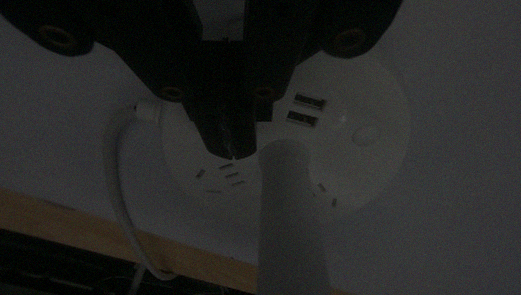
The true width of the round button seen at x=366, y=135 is 1.2 centimeters.
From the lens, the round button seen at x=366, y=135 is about 11.8 centimeters away.
